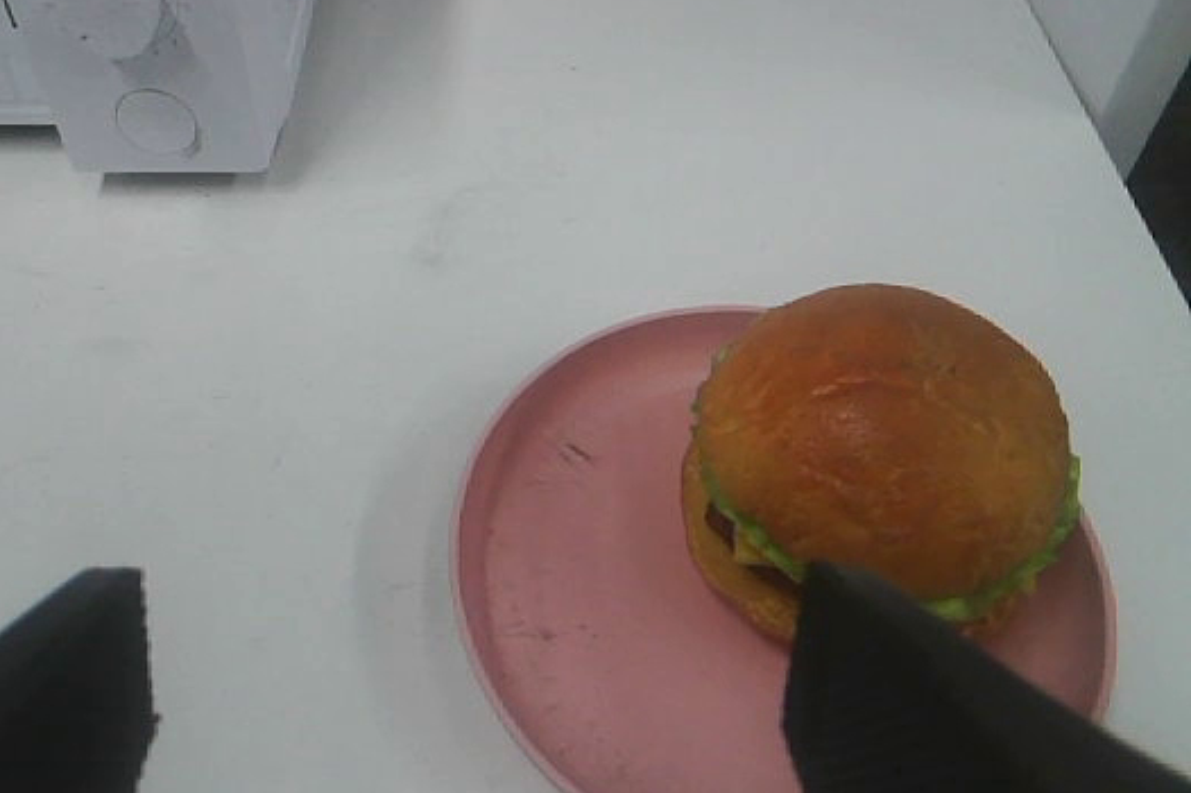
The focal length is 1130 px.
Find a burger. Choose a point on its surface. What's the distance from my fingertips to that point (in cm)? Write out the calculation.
Where the fingertips would meet: at (467, 648), depth ≈ 12.0 cm
Burger: at (879, 454), depth ≈ 30.4 cm
Ahead = object depth − fingertip depth = 30.4 − 12.0 = 18.4 cm
Right of the fingertips ≈ 11.1 cm
Down from the fingertips ≈ -0.5 cm
Straight-line distance = √(ahead² + right² + down²) = √(18.4² + 11.1² + (-0.5)²) = 21.5 cm
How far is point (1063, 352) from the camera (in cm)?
45.7
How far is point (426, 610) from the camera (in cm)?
39.0
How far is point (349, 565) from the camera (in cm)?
40.4
